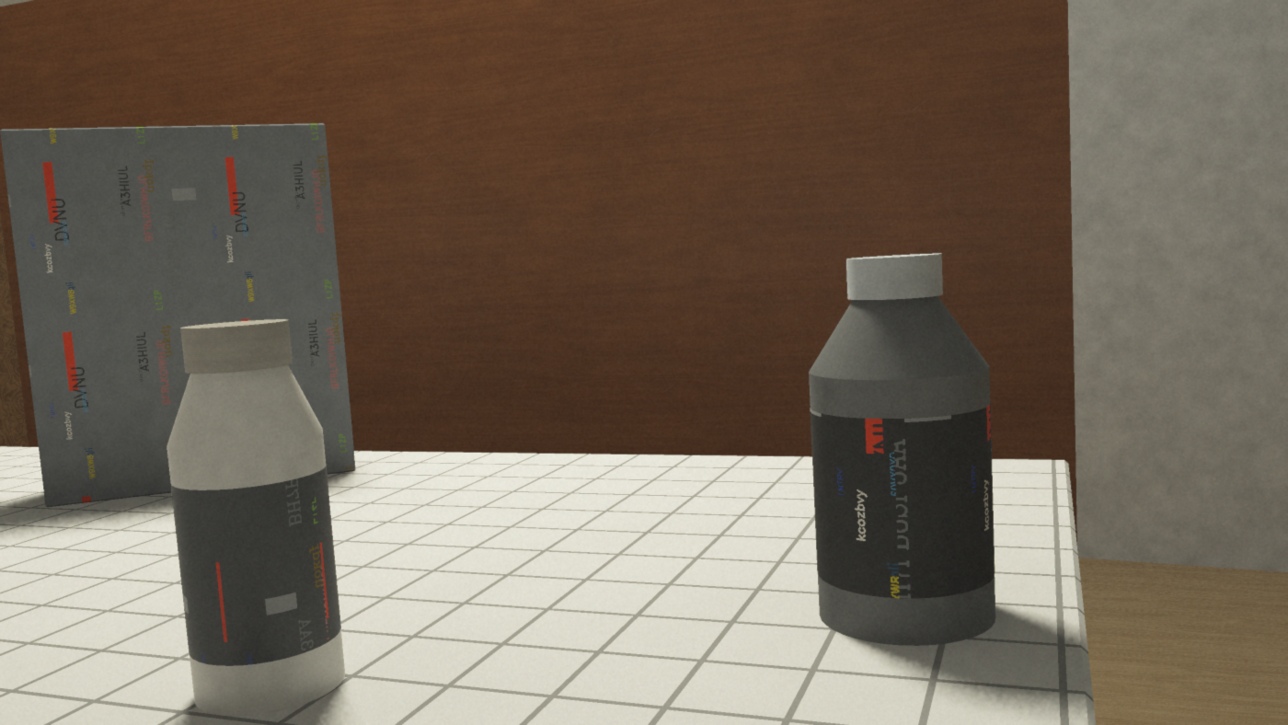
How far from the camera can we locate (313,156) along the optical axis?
2.099 ft

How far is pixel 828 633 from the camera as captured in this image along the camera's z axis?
34.2 cm

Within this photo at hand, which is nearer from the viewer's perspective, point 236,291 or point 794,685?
point 794,685

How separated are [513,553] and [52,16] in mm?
996

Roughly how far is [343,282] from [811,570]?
750mm

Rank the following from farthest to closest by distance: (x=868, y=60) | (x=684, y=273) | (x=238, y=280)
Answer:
(x=684, y=273), (x=868, y=60), (x=238, y=280)

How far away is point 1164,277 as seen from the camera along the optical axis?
290.4 cm

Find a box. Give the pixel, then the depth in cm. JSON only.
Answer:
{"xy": [158, 269], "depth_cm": 61.8}

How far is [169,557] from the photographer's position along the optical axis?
0.485 m

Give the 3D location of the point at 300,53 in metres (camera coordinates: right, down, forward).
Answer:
(-0.333, -0.299, 1.033)

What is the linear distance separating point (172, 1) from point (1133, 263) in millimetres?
2605

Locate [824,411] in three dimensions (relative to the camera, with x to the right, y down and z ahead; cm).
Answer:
(5.7, 1.6, 33.7)

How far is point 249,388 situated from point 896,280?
195 mm

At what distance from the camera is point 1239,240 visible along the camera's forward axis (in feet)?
9.234

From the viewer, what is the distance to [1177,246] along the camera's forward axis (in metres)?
2.881

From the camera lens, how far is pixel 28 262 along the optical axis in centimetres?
59.6

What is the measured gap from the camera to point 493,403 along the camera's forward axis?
1.004 m

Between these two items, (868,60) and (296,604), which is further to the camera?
(868,60)
